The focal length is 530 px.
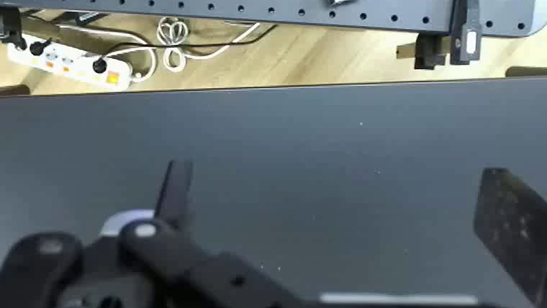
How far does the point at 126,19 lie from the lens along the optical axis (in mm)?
1313

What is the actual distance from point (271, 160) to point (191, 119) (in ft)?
0.34

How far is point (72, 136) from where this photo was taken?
0.59m

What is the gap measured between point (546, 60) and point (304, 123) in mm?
1089

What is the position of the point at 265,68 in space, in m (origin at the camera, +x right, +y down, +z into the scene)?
(-0.021, -0.225, 1.378)

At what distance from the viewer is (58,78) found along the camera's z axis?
57.33 inches

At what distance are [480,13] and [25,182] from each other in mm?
526

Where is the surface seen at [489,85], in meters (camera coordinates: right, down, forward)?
(0.232, -0.075, 0.583)

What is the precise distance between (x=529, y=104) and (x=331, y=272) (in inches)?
11.23

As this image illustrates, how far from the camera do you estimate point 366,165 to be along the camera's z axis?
23.66 inches

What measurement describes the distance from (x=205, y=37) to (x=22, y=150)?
2.562 ft

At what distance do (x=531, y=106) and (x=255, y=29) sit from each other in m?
0.83

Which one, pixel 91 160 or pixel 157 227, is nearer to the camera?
pixel 157 227

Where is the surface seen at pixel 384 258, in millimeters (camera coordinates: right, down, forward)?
(126, 119, 622)

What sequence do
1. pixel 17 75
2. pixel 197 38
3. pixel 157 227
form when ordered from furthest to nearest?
pixel 17 75 → pixel 197 38 → pixel 157 227

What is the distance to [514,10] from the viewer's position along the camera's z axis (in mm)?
521

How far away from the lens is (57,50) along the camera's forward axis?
4.339 ft

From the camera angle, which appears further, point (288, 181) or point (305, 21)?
point (288, 181)

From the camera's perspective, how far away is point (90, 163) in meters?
0.60

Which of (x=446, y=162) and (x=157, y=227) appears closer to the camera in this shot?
(x=157, y=227)

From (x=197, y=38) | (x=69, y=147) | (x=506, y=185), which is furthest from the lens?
(x=197, y=38)

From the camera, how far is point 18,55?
4.569ft

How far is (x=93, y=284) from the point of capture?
0.11 metres
